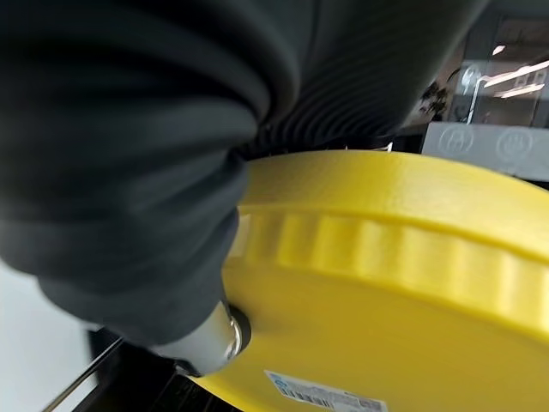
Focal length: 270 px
[request] I need to know which is nearer the camera, point (x=313, y=290) or point (x=51, y=283).
[reply] point (x=51, y=283)
[request] camera-to-point (x=319, y=382) minus camera-to-point (x=231, y=194)? Measure in m. Digits only.
[reply] 0.067
[request] Distance of point (x=315, y=231) from the lens? Measure in m. Digits only.
[reply] 0.076
[request] does point (x=280, y=81) sit further than 0.04 m away from the lens
[reply] Yes.
[request] Distance of point (x=449, y=376) from the lens? Measure in m. Digits only.
[reply] 0.093
[request] Can you measure point (x=313, y=290) to point (x=315, y=231)? Measure in m. Digits only.
[reply] 0.020
